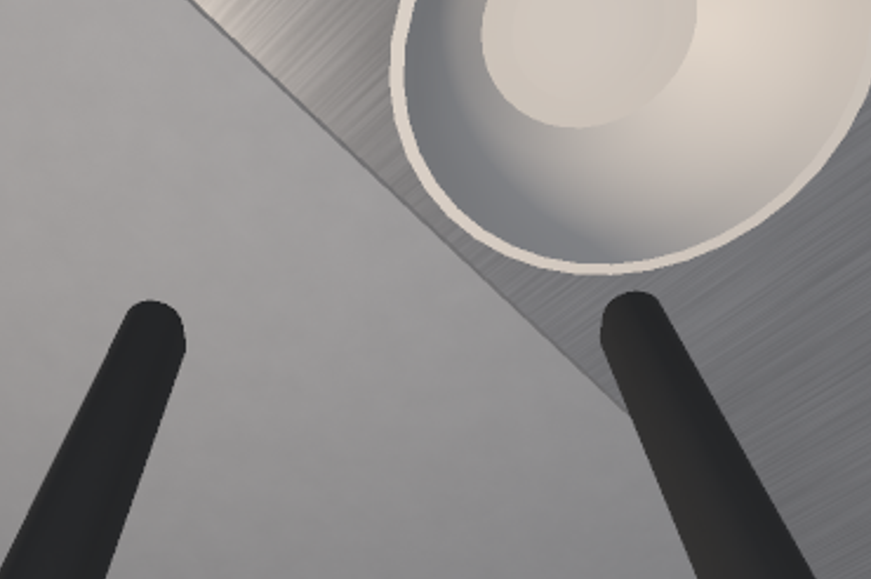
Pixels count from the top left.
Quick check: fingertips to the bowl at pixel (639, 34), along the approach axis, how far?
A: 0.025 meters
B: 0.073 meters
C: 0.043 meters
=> B: 0.073 meters
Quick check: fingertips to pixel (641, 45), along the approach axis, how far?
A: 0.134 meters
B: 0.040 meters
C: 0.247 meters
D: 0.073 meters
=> D: 0.073 meters
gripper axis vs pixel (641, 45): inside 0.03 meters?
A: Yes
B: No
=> B: No
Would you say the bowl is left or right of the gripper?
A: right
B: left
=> A: right
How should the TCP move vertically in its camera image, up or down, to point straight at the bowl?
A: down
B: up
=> B: up
